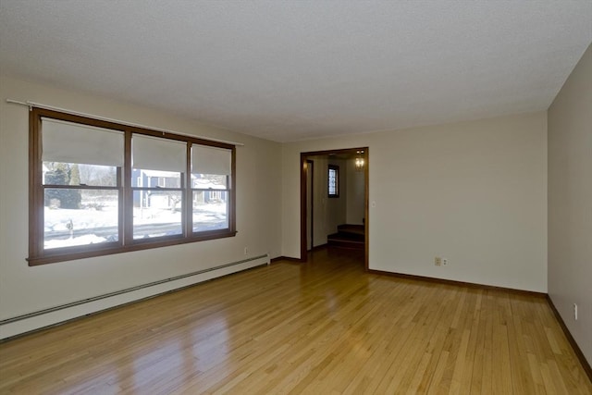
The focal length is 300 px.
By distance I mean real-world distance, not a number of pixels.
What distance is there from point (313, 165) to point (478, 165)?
12.2ft

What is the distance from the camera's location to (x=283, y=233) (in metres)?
6.50

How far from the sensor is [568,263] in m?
2.94

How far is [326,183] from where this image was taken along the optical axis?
800cm

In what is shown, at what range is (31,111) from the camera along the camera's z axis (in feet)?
9.98

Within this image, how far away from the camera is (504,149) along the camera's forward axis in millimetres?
4246

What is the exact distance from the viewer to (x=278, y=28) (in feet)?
6.72

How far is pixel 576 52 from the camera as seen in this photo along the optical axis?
93.0 inches

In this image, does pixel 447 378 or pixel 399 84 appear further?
pixel 399 84

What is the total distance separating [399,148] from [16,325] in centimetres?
534

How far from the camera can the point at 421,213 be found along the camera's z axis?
16.1 ft

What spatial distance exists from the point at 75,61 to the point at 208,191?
265 cm

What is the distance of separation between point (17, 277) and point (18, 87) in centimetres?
184

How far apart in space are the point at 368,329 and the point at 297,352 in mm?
858

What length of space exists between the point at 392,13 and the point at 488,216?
3.59 m

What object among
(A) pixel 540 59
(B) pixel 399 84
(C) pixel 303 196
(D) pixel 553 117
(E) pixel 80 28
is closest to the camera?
(E) pixel 80 28

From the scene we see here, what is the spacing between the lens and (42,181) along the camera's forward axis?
123 inches

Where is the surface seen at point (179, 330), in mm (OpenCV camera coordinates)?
(-1178, 1351, 3074)

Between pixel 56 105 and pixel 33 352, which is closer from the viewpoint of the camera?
pixel 33 352

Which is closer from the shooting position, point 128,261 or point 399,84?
point 399,84

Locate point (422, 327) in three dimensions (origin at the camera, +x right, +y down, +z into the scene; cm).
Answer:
(132, 135, 316)

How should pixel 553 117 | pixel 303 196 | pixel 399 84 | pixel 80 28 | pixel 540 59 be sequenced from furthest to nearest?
pixel 303 196 > pixel 553 117 > pixel 399 84 > pixel 540 59 > pixel 80 28

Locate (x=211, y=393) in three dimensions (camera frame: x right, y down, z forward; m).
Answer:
(-0.59, 1.36, 2.10)
